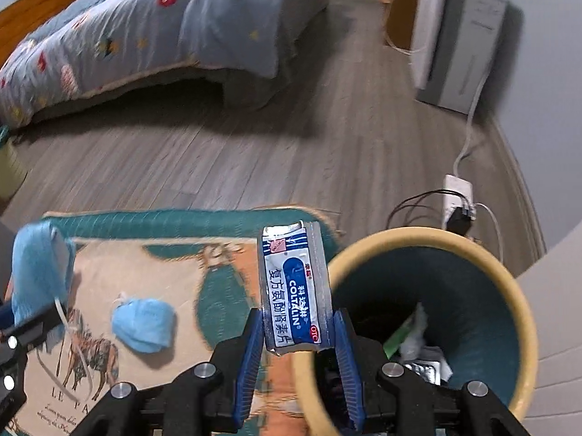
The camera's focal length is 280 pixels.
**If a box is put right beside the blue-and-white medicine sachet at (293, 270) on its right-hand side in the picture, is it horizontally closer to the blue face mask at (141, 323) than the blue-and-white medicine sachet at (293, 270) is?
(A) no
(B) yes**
A

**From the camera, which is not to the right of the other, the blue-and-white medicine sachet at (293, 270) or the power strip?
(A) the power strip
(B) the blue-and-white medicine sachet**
B

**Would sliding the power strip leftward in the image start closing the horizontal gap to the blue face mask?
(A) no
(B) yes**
B

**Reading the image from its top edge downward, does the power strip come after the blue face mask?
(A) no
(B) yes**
A

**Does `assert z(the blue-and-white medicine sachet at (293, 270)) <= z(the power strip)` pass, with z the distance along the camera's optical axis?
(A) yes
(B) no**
A

